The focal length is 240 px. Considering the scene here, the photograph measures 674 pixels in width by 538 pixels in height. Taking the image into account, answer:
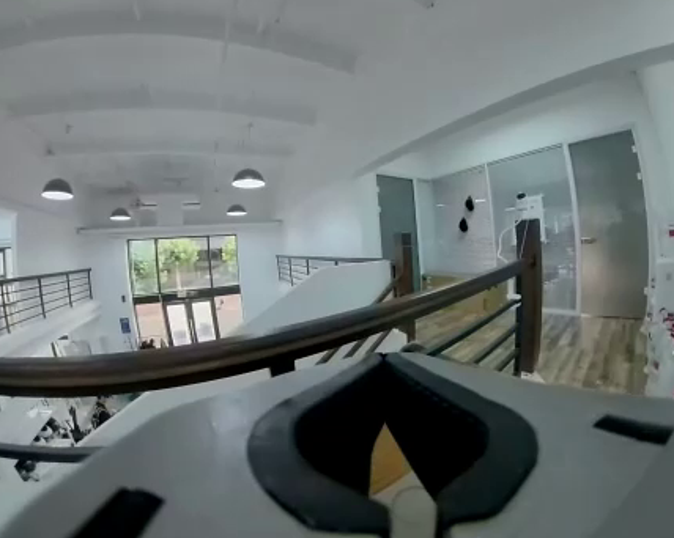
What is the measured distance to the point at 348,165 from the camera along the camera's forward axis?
128.06 inches

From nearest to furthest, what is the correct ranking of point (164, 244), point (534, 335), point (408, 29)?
1. point (534, 335)
2. point (408, 29)
3. point (164, 244)

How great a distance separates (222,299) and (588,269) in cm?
851.4

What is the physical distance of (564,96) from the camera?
72.01 inches

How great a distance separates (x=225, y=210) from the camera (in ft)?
20.81

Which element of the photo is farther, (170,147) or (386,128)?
(170,147)

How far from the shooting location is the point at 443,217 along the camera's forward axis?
14.140 ft

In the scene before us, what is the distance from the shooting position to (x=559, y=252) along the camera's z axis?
2.48 meters

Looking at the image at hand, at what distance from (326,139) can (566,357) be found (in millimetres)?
4535

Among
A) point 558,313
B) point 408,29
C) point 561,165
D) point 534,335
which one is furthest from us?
point 558,313

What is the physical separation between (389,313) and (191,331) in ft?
26.44

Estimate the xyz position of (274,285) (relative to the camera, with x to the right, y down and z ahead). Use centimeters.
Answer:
(-186.7, 50.7, 724.2)

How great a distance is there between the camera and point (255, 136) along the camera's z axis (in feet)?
15.38

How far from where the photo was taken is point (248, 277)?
6.88m

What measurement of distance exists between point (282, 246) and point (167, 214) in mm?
3253

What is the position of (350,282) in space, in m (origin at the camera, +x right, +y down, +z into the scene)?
(0.134, 0.138, 2.450)

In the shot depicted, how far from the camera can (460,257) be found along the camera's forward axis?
13.403 feet

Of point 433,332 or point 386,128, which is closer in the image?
point 386,128

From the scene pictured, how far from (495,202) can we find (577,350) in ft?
8.49

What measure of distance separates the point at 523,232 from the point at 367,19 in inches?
115.32

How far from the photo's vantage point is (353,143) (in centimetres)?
307.6

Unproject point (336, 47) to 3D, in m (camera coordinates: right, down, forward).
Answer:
(-0.134, -2.958, 2.452)

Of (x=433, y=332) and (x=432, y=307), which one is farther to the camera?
(x=433, y=332)
